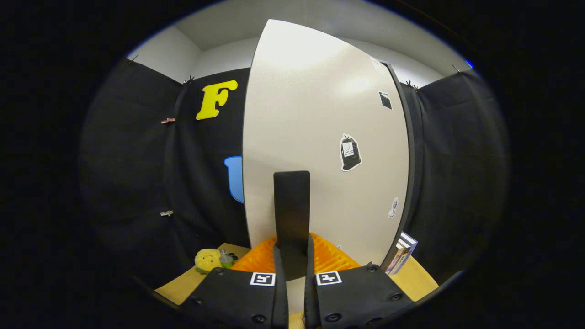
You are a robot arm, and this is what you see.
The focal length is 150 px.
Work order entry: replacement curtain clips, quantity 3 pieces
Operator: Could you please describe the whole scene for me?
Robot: A wide-angle view shows a large pale panel with a few stickers on it, standing close in front of a black and orange gripper. Black curtains hang around the area, with large colourful letter shapes on the left. Part of a light wooden surface is visible below, with a yellow round toy on the left and some upright book-like items on the right.
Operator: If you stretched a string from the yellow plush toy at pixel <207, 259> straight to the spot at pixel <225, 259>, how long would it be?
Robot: 10.6 cm
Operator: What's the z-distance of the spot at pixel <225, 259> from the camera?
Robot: 44.8 cm
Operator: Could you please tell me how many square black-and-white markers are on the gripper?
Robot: Two markers.
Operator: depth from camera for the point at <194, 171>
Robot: 72.5 cm
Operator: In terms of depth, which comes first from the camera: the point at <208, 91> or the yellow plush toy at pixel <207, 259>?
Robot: the yellow plush toy at pixel <207, 259>
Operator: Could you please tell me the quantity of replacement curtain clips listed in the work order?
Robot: 3 pieces.
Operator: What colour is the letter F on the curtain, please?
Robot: Yellow.
